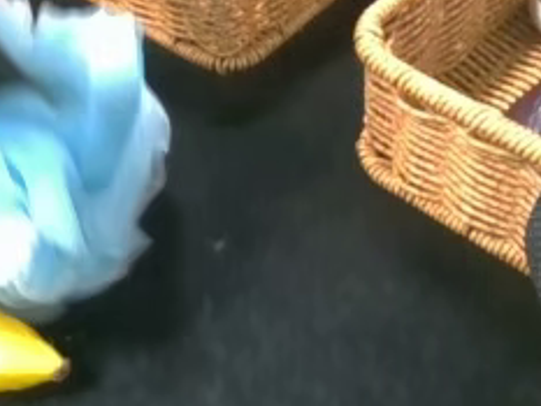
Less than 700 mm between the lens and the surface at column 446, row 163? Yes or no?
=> yes
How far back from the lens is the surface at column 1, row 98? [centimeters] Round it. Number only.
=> 25
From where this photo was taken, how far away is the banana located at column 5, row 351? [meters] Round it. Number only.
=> 0.28
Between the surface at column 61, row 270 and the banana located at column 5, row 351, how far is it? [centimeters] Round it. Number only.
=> 4
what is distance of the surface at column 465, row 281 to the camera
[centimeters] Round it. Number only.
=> 30
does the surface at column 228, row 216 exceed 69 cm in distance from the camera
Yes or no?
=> no
